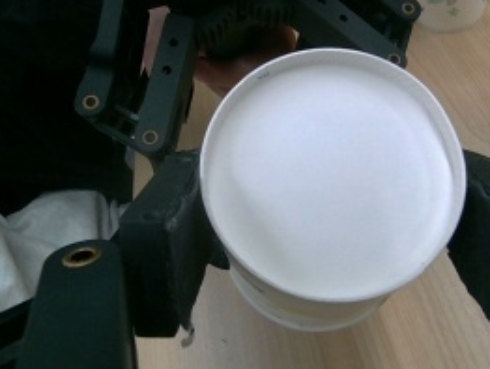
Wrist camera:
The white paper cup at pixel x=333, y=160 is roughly 2.1 in across.
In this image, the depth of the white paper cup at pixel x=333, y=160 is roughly 3.5 in.
